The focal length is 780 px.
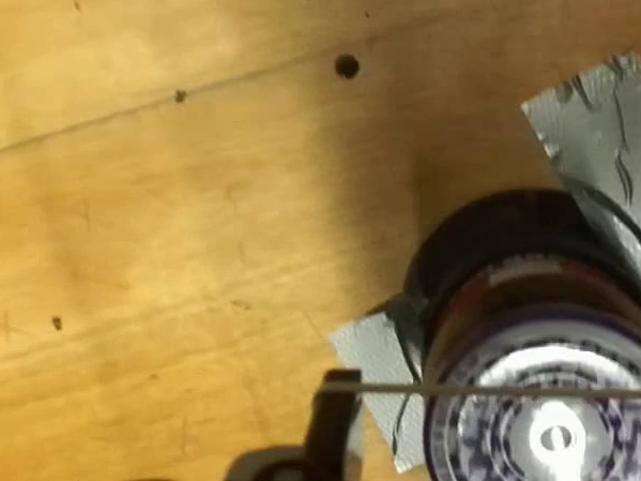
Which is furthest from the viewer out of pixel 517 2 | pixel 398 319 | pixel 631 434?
pixel 398 319

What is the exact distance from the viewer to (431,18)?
0.991ft

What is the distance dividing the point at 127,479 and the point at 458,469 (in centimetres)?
21.9

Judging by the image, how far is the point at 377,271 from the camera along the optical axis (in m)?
0.322

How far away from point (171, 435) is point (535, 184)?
0.625ft

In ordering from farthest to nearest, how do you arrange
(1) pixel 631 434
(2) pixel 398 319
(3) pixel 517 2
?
(2) pixel 398 319 > (3) pixel 517 2 > (1) pixel 631 434

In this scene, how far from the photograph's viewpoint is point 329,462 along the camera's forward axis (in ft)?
0.405

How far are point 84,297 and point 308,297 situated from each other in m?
0.097

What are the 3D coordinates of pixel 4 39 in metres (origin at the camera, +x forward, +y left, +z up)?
(0.339, 0.124, 0.080)

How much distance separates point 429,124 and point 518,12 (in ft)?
0.175

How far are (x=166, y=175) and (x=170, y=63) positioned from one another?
0.145ft

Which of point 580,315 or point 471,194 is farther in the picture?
point 471,194

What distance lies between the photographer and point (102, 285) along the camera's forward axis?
0.348 m

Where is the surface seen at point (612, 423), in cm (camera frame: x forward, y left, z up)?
(17.0, -6.6, -4.2)

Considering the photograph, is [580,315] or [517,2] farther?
[517,2]

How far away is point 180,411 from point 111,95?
0.444 feet

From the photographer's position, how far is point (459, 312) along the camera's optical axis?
0.668ft

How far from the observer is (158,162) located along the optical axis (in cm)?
33.4

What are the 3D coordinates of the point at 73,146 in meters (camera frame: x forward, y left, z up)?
(0.341, 0.099, 0.038)

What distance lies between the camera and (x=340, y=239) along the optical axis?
0.323 metres

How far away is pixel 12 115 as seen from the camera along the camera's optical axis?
34.4 cm

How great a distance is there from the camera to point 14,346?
14.20 inches
